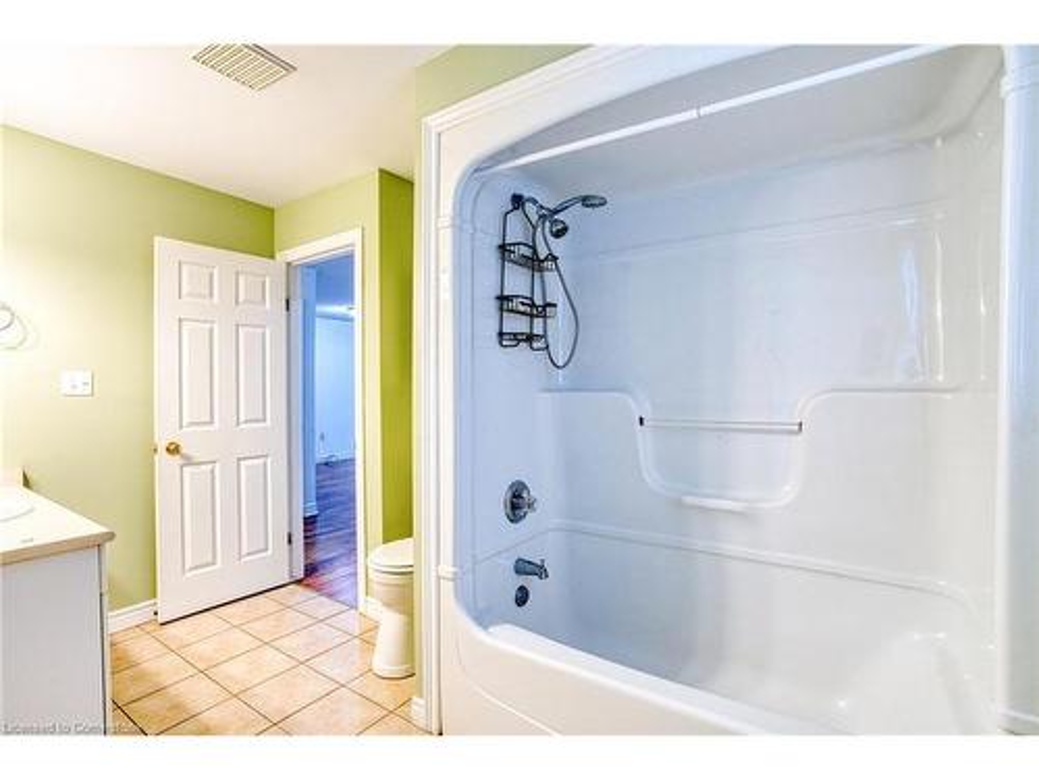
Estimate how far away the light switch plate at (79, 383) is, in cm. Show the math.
Endpoints: (60, 383), (93, 383)
True span ≈ 15.5 cm
Span in the image = 93 - 60 = 33 px
Focal length ≈ 490 px
Depth = focal length × true span / span in the image = 490 × 15.5 / 33 = 230.2 cm
